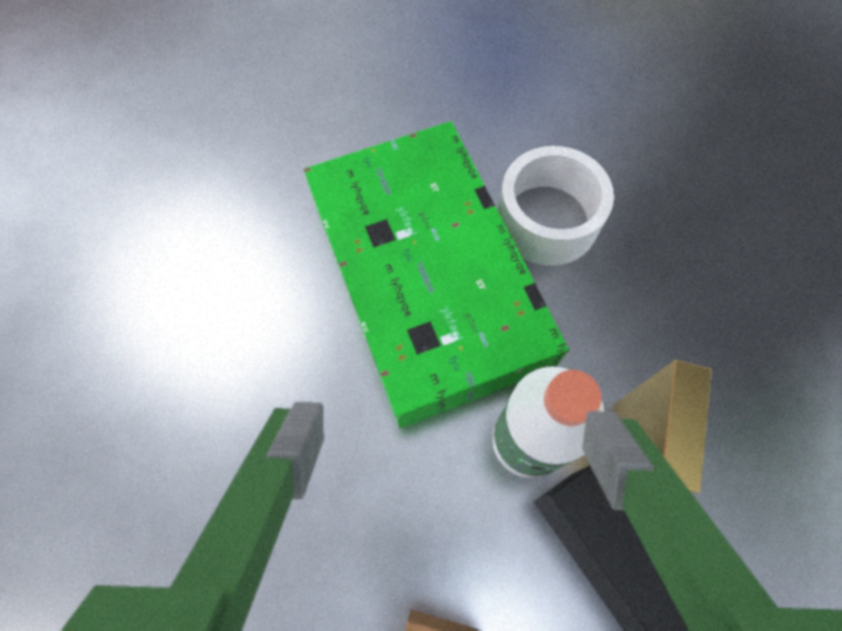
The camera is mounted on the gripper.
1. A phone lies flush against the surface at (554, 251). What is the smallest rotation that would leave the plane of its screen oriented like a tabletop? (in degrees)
90°
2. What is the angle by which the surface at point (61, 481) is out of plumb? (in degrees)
90°
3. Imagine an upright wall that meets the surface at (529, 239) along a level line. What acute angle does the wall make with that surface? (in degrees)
0°
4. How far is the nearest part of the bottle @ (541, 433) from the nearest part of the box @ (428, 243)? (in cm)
1.6cm
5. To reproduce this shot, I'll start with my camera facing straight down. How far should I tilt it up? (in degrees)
22°
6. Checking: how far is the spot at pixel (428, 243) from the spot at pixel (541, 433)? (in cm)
19.4cm
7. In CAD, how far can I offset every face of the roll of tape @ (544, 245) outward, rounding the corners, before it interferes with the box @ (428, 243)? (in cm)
0.9cm
